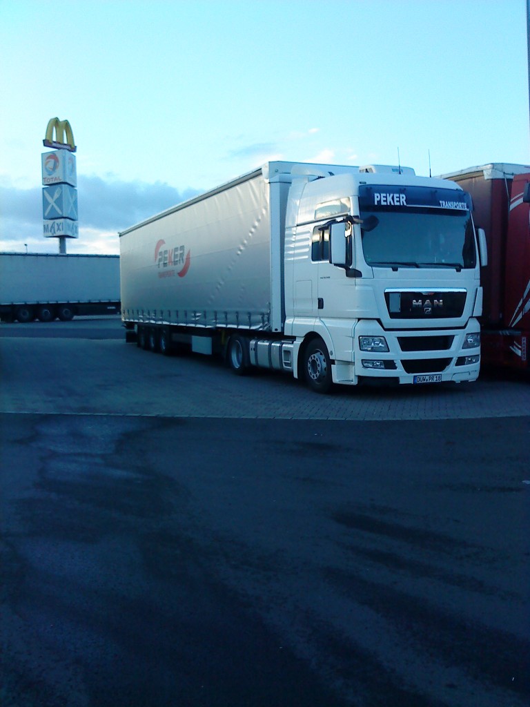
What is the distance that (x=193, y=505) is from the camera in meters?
6.22

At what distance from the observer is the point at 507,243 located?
1348 centimetres

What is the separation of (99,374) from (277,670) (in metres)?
13.9

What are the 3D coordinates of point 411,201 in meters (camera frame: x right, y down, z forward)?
(2.34, -2.43, 11.57)

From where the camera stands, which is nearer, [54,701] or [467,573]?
[54,701]

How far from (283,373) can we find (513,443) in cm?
783

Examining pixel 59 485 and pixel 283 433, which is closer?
pixel 59 485

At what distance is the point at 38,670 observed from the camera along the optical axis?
139 inches

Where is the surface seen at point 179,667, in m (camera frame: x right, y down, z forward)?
(-0.42, 1.53, 3.52)

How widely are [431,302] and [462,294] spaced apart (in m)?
0.65

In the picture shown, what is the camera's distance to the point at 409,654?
3.60 m

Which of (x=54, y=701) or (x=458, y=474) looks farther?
(x=458, y=474)

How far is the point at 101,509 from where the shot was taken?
243 inches

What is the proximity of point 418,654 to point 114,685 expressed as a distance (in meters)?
1.48

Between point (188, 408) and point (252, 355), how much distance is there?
343 centimetres

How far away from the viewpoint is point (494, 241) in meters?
13.6

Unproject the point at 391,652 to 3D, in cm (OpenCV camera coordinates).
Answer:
(63, 149, 362)

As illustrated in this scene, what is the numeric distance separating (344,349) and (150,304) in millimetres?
12066

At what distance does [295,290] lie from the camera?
13008 millimetres

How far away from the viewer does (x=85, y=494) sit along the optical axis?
6660 mm

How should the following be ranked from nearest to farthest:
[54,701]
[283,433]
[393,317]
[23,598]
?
[54,701], [23,598], [283,433], [393,317]

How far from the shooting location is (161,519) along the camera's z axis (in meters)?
5.86

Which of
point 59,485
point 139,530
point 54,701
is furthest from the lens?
point 59,485
